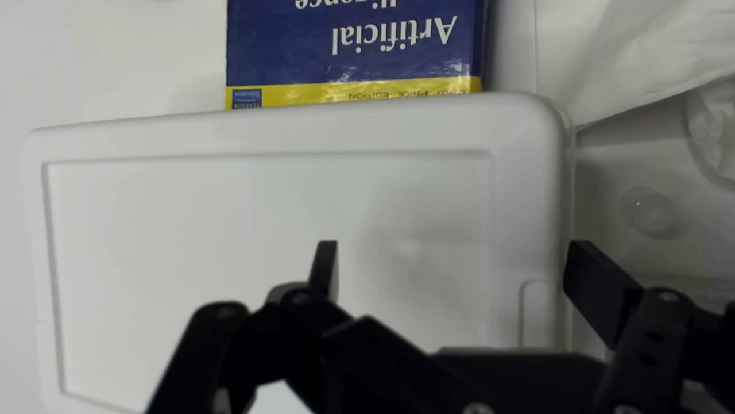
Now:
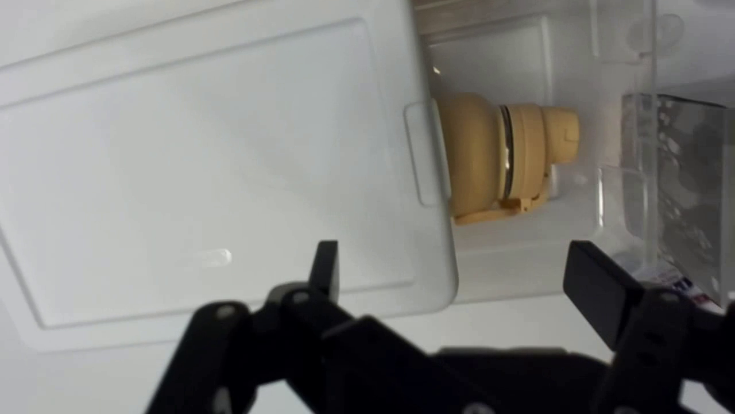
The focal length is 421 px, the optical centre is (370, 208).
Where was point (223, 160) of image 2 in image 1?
[111, 268]
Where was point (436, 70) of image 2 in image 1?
hidden
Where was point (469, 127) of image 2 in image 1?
hidden
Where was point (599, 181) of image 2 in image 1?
hidden
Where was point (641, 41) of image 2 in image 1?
[631, 216]
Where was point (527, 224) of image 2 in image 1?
hidden
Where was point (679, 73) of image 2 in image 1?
[680, 264]
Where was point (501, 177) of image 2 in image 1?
hidden
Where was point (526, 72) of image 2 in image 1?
hidden
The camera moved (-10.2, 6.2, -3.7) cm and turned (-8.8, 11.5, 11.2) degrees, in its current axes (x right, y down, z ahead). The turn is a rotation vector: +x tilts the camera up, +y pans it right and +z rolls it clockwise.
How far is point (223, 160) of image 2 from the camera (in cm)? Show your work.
Match in image 1: (111, 268)
Lens distortion: small
With the camera's turn undone = (111, 268) rotated by (8.8, -11.5, -11.2) degrees = (-2, 272)
Shift in x = -2 - 223 = -225 px
Pixels from centre = -2 - 370 = -372 px
Depth = (focal length · move right - pixels from centre · move ahead) / shift = (421 · (-10.2) - (-372) · (-3.7)) / (-225) = (-4294.2 - 1376.4) / (-225) = -5670.6 / (-225) = 25.2 cm
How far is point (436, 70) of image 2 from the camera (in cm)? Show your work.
Match in image 1: hidden, so can't triangulate
Depth by eye ≈ 33.7 cm
